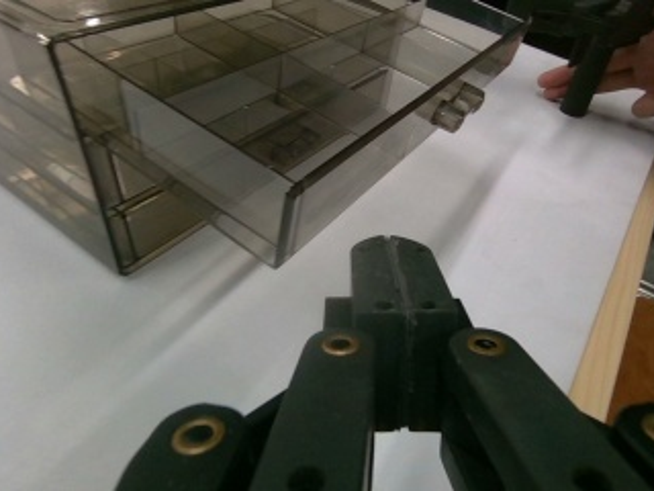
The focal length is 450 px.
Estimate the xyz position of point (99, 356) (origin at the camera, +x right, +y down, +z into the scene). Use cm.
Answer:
(-8.7, 4.3, 17.3)

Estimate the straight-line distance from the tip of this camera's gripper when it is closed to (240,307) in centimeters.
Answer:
10.1

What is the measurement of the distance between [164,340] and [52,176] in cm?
8.0

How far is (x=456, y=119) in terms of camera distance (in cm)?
17.9

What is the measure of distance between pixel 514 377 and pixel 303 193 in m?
0.068

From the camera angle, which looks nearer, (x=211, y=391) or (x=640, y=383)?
(x=211, y=391)

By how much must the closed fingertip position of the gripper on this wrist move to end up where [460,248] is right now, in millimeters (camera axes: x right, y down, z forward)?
(60, -6, 130)

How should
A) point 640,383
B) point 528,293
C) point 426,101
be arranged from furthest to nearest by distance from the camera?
point 640,383
point 528,293
point 426,101

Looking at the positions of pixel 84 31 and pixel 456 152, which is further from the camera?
pixel 456 152

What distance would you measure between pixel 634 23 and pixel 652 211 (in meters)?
0.131

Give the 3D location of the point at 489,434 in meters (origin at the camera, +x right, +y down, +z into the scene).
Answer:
(0.021, 0.025, 0.057)

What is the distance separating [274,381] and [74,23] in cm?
13.9

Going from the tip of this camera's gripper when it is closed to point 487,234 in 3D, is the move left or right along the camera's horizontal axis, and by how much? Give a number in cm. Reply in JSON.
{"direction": "right", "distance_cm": 7.9}

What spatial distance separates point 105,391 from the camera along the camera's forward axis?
16.3 cm

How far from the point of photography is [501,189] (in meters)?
0.289

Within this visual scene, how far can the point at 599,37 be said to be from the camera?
11.58 inches

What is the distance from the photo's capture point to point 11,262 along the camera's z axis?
0.198m

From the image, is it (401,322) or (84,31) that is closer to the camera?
(401,322)

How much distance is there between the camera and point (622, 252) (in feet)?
0.861

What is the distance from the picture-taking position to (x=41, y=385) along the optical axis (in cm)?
16.2

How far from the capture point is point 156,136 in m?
0.139

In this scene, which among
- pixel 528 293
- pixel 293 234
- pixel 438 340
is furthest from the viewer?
pixel 528 293

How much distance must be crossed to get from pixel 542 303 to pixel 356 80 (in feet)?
0.582

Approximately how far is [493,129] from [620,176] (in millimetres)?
100

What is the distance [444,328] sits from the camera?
0.259 feet

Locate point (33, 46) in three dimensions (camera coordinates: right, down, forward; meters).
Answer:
(-0.087, -0.059, 0.134)

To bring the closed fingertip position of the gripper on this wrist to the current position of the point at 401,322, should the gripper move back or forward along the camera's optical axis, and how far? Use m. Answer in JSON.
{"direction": "back", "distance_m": 0.034}
